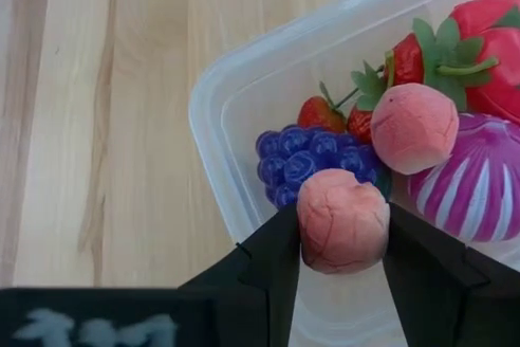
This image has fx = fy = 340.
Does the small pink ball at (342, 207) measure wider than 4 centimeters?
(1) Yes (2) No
(2)
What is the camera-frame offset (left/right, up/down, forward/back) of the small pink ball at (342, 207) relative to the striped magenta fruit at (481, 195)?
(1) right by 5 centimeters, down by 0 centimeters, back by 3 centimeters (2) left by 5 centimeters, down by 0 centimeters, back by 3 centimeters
(2)
